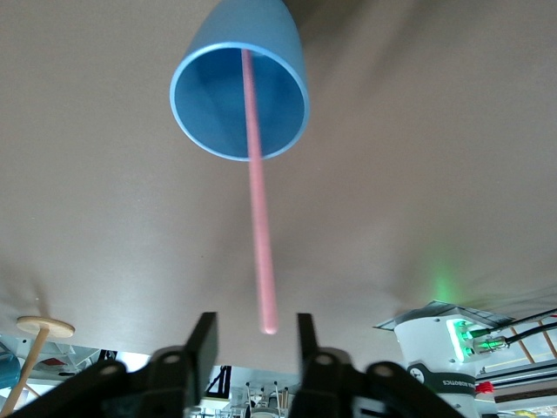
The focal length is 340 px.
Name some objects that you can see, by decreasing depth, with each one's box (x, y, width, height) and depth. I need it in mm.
- blue cup: [170, 0, 140, 161]; 226 mm
- pink straw: [241, 50, 37, 284]; 159 mm

